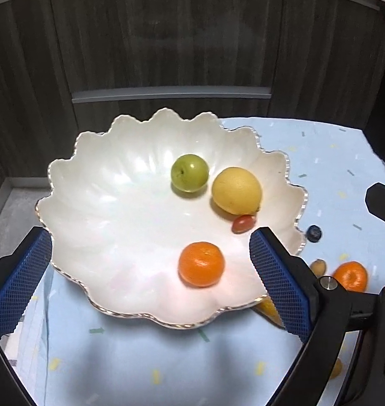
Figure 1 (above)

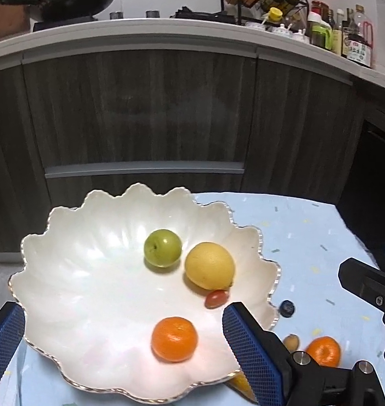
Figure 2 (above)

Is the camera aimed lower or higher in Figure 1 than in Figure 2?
lower
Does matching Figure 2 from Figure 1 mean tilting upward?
yes
